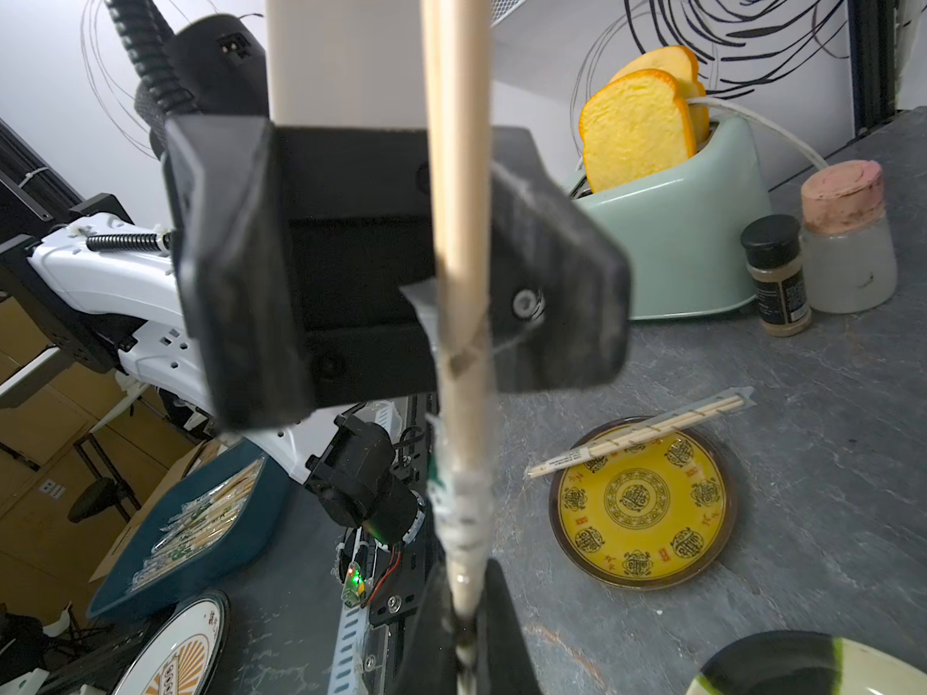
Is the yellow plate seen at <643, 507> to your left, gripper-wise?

no

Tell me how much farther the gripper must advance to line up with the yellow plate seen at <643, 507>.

About 18.8 cm, forward only.

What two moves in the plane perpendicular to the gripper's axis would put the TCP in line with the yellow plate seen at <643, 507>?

It's 15.2 cm right and 17.4 cm down.

